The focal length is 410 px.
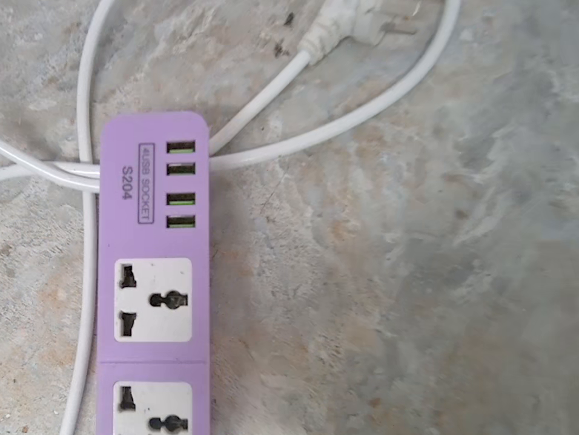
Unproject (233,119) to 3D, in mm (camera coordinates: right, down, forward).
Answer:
(-32, -47, 230)

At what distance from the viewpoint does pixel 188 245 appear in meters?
0.173

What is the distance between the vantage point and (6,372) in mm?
180

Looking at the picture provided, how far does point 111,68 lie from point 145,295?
145 millimetres

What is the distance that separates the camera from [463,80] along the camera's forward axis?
0.254m

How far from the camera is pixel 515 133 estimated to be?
0.246 meters

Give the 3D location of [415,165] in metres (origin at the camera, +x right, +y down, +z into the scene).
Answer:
(0.057, -0.021, 0.237)

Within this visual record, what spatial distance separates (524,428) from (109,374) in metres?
0.183

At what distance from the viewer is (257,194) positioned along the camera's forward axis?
0.225m

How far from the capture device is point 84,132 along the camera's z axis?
8.74 inches

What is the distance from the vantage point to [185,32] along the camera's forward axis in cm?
25.3

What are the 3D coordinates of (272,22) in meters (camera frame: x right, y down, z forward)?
(-0.014, -0.099, 0.258)

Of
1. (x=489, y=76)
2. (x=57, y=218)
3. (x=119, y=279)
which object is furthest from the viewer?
(x=489, y=76)

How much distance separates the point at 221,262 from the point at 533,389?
148mm

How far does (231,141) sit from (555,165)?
15.3 centimetres

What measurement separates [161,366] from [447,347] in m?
0.133

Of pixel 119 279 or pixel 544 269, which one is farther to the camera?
pixel 544 269

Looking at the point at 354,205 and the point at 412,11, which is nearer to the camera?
the point at 354,205

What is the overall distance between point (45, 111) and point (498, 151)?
0.798 feet

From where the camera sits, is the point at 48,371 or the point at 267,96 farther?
the point at 267,96

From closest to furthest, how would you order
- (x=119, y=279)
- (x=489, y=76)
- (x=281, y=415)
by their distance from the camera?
(x=119, y=279), (x=281, y=415), (x=489, y=76)

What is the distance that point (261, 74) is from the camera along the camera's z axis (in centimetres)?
24.8

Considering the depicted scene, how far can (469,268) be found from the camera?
222mm
